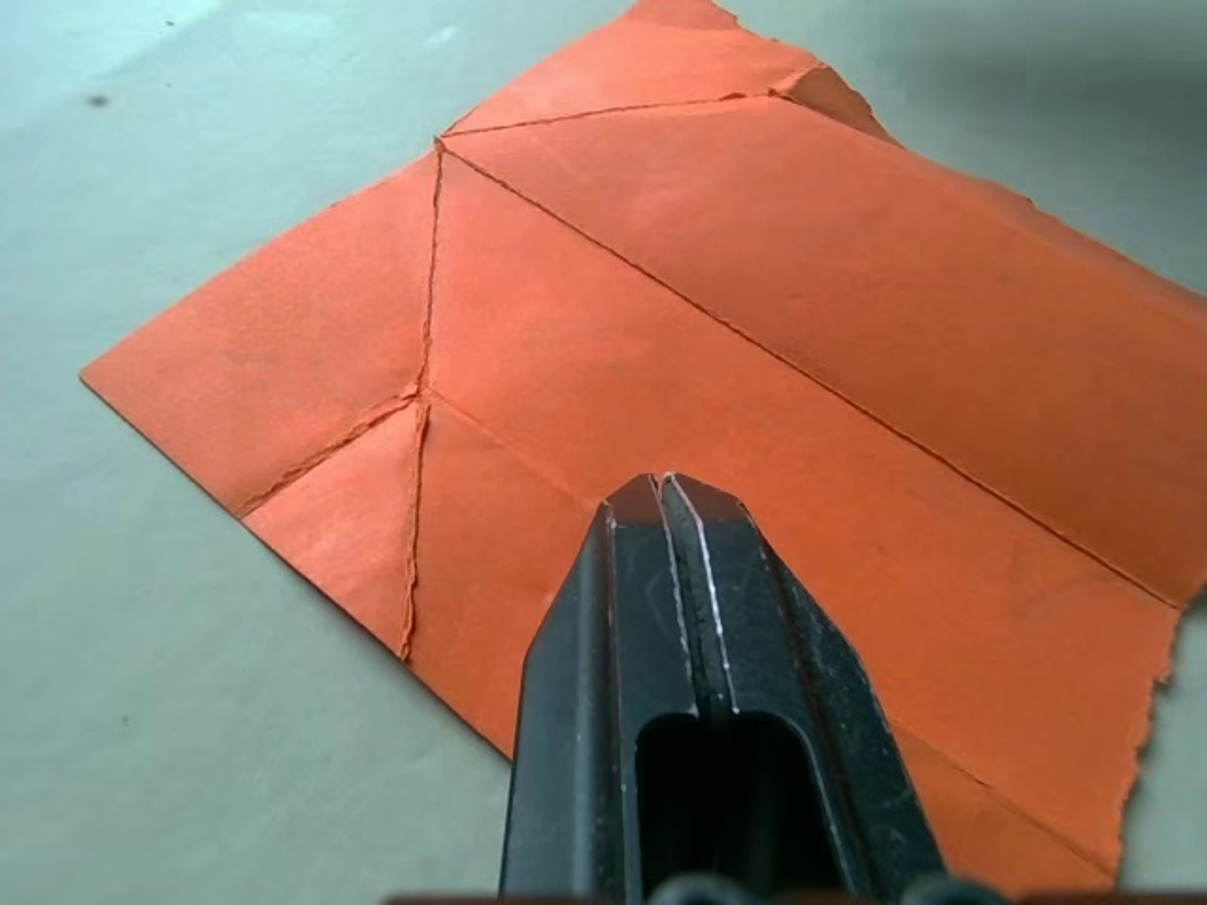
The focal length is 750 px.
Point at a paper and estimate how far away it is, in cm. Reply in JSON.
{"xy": [681, 263], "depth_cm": 12.7}
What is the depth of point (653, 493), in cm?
9.4
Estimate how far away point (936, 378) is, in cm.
11.6
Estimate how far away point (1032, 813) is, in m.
0.09
